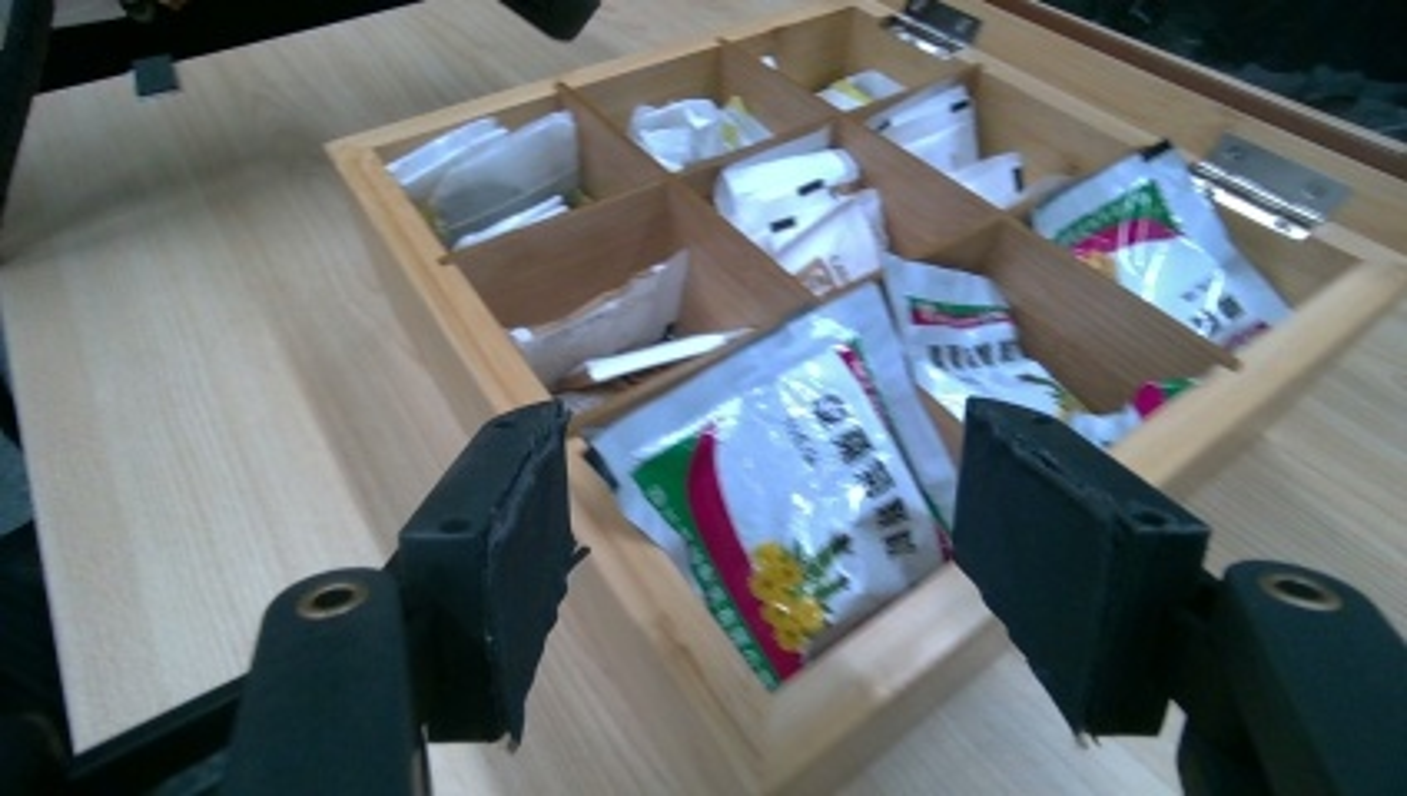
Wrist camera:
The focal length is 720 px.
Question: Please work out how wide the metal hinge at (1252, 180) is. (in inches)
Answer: 0.8 inches

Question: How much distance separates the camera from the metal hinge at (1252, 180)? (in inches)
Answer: 8.7 inches

